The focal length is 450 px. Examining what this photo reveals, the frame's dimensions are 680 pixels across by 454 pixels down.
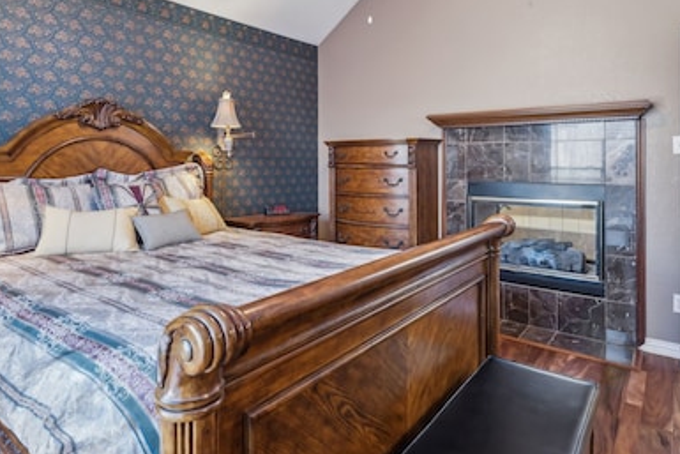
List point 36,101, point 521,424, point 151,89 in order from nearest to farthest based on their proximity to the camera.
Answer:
point 521,424
point 36,101
point 151,89

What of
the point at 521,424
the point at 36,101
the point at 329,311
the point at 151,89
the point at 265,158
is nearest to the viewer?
the point at 329,311

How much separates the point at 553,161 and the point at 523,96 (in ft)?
1.93

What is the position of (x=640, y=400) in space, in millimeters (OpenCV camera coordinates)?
(1651, 927, 2616)

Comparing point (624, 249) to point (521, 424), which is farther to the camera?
point (624, 249)

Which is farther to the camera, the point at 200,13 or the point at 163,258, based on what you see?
the point at 200,13

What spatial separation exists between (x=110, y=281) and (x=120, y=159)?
1.62m

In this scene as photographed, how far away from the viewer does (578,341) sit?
3393 mm

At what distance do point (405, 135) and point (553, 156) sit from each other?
1.36 m

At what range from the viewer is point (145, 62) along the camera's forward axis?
340cm

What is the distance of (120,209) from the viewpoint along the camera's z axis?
275cm

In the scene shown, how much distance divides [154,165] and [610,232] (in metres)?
3.37

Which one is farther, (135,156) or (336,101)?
(336,101)

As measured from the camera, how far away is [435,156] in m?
4.04

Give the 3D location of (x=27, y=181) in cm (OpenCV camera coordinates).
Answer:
(-181, -28, 265)

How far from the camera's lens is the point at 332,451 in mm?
1197

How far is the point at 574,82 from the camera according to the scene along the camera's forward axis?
3.29 m

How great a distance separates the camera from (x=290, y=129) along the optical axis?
466 cm

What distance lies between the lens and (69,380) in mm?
1204

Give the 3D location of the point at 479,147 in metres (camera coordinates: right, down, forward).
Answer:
(1.17, -0.68, 3.73)

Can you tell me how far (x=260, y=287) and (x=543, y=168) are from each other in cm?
258

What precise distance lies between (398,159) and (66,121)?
2.47 meters

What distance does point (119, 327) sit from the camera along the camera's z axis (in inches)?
54.0
